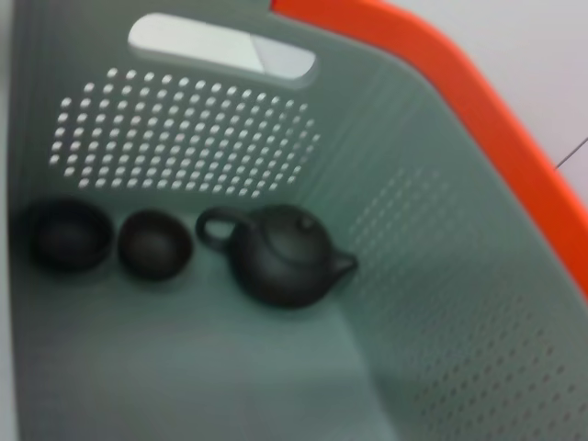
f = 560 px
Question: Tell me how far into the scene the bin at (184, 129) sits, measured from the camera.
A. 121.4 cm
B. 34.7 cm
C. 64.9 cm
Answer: B

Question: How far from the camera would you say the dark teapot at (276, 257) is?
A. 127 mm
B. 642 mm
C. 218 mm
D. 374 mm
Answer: D

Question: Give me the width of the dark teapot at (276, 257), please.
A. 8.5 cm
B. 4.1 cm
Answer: A

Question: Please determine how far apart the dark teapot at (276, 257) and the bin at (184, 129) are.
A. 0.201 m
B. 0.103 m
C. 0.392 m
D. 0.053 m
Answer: B

